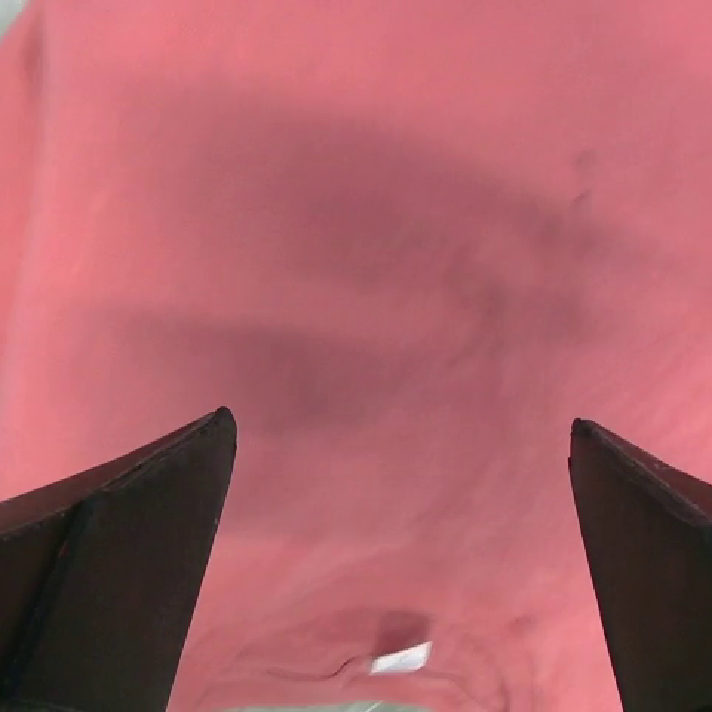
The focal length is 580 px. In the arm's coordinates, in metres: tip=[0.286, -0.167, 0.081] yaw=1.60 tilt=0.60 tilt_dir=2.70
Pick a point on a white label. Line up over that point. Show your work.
White label: pixel (407, 660)
Spot straight below the gripper: (352, 343)
Gap right in the image ≈ 0.021 m
Gap up in the image ≈ -0.167 m
Image right, in the arm's axes = (cos(yaw), sin(yaw)) = (cos(1.60), sin(1.60)) = (-0.029, 1.000)
Image up, in the arm's axes = (-sin(yaw), cos(yaw)) = (-1.000, -0.029)
Move = gap right × image right + gap up × image up = 0.021 × (-0.029, 1.000) + (-0.167) × (-1.000, -0.029) = (0.166, 0.026) m
New position = tip + move = (0.286, -0.167) + (0.166, 0.026) = (0.452, -0.141) m
Distance to move = √(0.166² + 0.026²) = 0.168 m
Lined up already (within 0.02 m)? 0.168 ≥ 0.02, so no
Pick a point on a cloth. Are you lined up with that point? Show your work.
Cloth: pixel (411, 233)
Spot straight below the gripper: (352, 343)
Gap right in the image ≈ 0.022 m
Gap up in the image ≈ 0.038 m
Image right, in the arm's axes = (cos(yaw), sin(yaw)) = (cos(1.60), sin(1.60)) = (-0.029, 1.000)
Image up, in the arm's axes = (-sin(yaw), cos(yaw)) = (-1.000, -0.029)
Move = gap right × image right + gap up × image up = 0.022 × (-0.029, 1.000) + 0.038 × (-1.000, -0.029) = (-0.039, 0.021) m
New position = tip + move = (0.286, -0.167) + (-0.039, 0.021) = (0.247, -0.146) m
Distance to move = √((-0.039)² + 0.021²) = 0.044 m
Lined up (within 0.02 m)? 0.044 ≥ 0.02, so no
